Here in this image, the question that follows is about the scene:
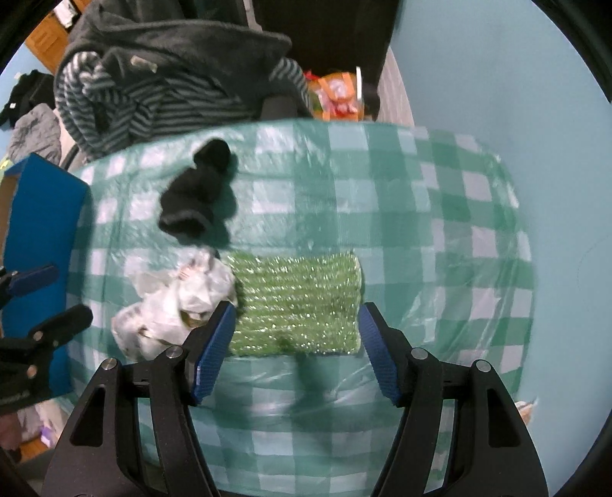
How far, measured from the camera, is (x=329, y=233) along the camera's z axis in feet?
0.615

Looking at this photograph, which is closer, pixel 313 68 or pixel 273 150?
pixel 273 150

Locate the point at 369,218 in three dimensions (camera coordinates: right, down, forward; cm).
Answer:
(6.0, -2.4, 18.7)

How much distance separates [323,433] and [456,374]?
148mm

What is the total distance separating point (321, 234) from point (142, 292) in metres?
0.151

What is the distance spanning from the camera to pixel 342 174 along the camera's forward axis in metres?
0.196

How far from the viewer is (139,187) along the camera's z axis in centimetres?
21.0

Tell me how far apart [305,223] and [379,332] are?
0.389 feet

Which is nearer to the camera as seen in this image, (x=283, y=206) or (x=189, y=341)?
(x=189, y=341)

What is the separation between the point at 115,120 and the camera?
34.1 cm

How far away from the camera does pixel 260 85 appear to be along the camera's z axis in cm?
30.2

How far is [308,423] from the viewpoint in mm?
158

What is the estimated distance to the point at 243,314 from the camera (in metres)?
0.169

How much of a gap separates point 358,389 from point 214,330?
5.28 inches

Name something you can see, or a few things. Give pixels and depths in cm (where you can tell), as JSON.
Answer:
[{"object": "sparkly green sponge cloth", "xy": [295, 302], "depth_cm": 16.7}, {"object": "light blue wall", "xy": [497, 77]}]

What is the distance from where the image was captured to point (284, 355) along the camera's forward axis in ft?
0.564

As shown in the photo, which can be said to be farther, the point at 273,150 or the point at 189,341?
the point at 273,150

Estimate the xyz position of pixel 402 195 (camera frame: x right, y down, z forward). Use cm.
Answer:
(9.3, -4.6, 18.8)
